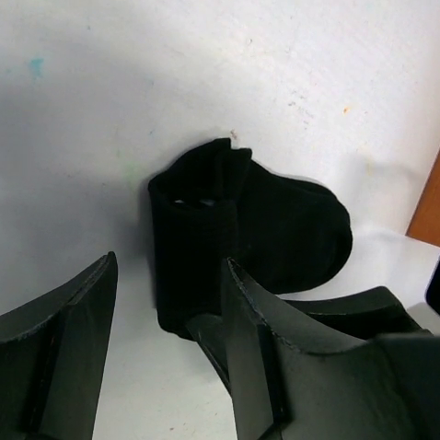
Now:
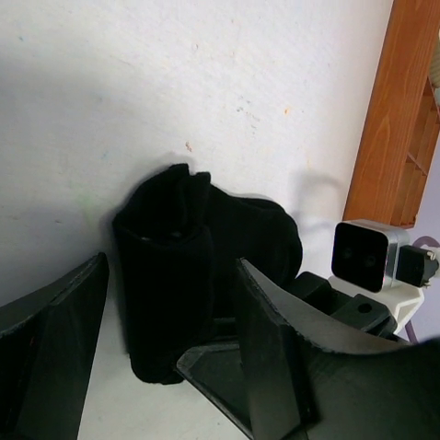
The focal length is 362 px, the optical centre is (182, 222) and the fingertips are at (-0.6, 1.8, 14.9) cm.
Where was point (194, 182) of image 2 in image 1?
[235, 157]
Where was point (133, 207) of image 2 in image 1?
[172, 173]
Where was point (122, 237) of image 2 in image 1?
[155, 201]
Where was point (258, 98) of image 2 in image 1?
[313, 94]
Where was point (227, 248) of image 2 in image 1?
[265, 223]
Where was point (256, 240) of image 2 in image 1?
[297, 220]
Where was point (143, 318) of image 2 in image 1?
[170, 277]
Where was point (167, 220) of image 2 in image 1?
[203, 187]
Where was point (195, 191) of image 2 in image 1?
[235, 166]
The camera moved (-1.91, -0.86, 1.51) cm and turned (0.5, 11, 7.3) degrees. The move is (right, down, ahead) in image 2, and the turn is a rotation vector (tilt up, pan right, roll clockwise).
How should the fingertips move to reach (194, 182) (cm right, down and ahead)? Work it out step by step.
Match in image 1: (235, 157)
Lens distortion: small
Corrected for the turn = (235, 157) rotated by (-0.5, -11, -7.3) degrees = (157, 159)
Parallax in x = 157 − 194 = -37 px
Pixels from centre = 157 − 182 = -25 px
Depth = (focal length × move right − pixels from centre × move ahead) ÷ parallax = (362 × (-1.91) − (-25) × 1.51) ÷ (-37) = (-691.42 − (-37.75)) ÷ (-37) = -653.67 ÷ (-37) = 17.7 cm
Right of the camera = (x − centre x) × depth ÷ focal length = (194 − 182) × 17.7 ÷ 362 = 0.6 cm
Down from the camera = (y − centre y) × depth ÷ focal length = (182 − 222) × 17.7 ÷ 362 = -2.0 cm
Offset = (right, down, depth) − fingertips = (0.6, -2.0, 17.7) − (-0.6, 1.8, 14.9) = (1.2, -3.8, 2.8) cm
Would the fingertips close on that exact spot? no
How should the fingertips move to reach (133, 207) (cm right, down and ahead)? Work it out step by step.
Match in image 1: (172, 173)
Lens distortion: small
Corrected for the turn = (172, 173) rotated by (-0.5, -11, -7.3) degrees = (95, 181)
Parallax in x = 95 − 133 = -38 px
Pixels from centre = 95 − 182 = -87 px
Depth = (focal length × move right − pixels from centre × move ahead) ÷ parallax = (362 × (-1.91) − (-87) × 1.51) ÷ (-38) = (-691.42 − (-131.37)) ÷ (-38) = -560.05 ÷ (-38) = 14.7 cm
Right of the camera = (x − centre x) × depth ÷ focal length = (133 − 182) × 14.7 ÷ 362 = -2.0 cm
Down from the camera = (y − centre y) × depth ÷ focal length = (207 − 222) × 14.7 ÷ 362 = -0.6 cm
Offset = (right, down, depth) − fingertips = (-2.0, -0.6, 14.7) − (-0.6, 1.8, 14.9) = (-1.4, -2.4, -0.2) cm
Would the fingertips close on that exact spot? no
